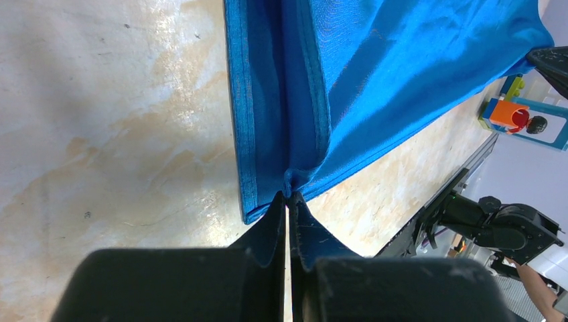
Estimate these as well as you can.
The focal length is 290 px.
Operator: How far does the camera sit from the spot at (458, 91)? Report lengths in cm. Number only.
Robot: 28.0
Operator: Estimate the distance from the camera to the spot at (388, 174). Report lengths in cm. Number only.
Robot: 29.1
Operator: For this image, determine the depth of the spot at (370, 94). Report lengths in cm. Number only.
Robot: 20.0
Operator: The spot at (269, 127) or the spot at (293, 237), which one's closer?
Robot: spot at (293, 237)
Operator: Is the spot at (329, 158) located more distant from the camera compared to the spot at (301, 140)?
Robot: yep
